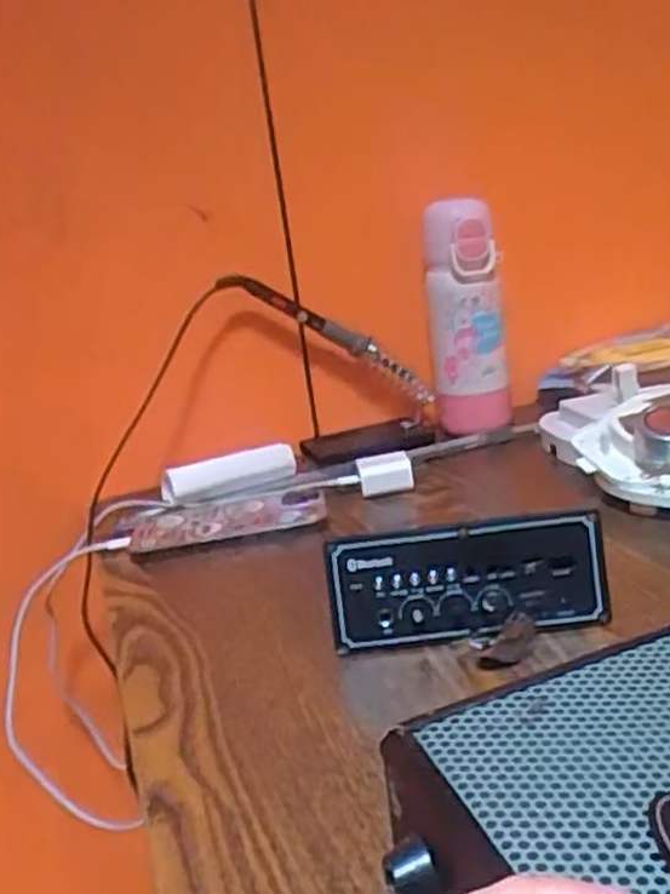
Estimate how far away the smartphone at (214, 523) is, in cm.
68.3
